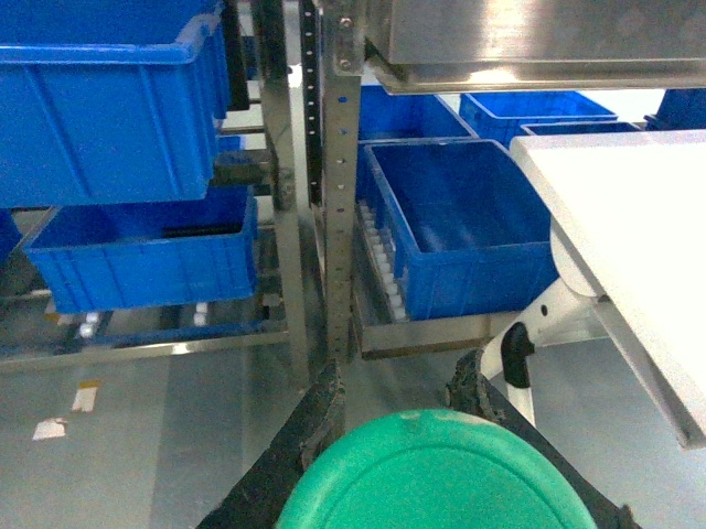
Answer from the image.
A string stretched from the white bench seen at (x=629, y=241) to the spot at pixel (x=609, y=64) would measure 7.7 in.
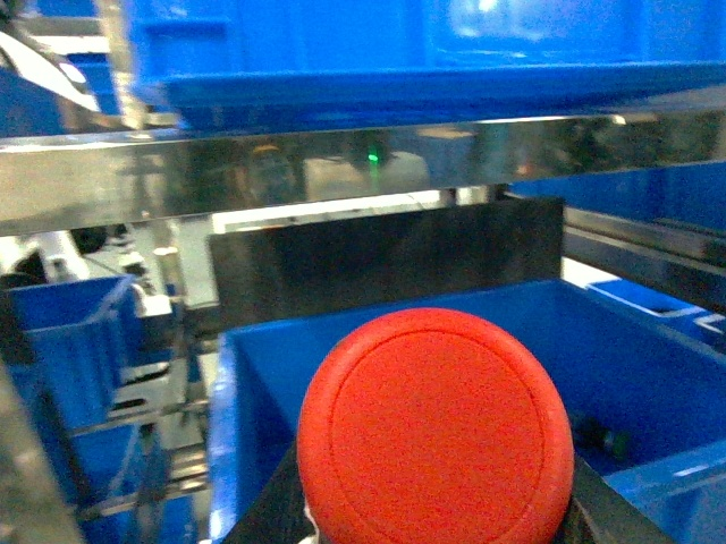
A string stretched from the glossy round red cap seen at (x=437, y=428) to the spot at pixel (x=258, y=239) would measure 19.2 in.
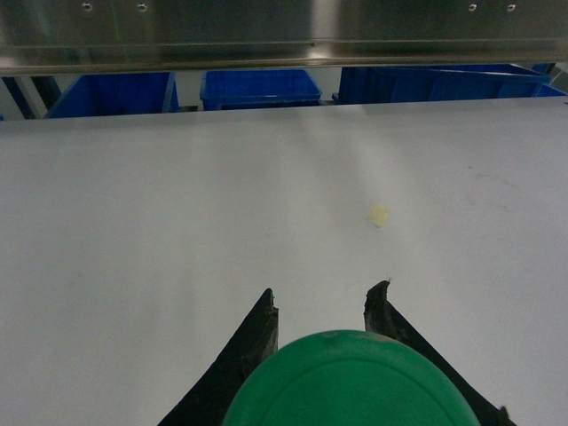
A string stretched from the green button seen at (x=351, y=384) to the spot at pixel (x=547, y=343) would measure 12.3 in.
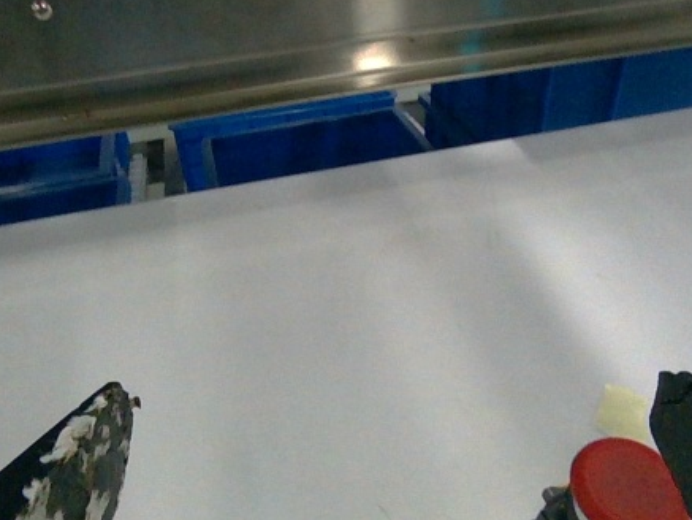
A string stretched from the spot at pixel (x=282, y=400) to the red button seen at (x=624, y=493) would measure 6.6 in.
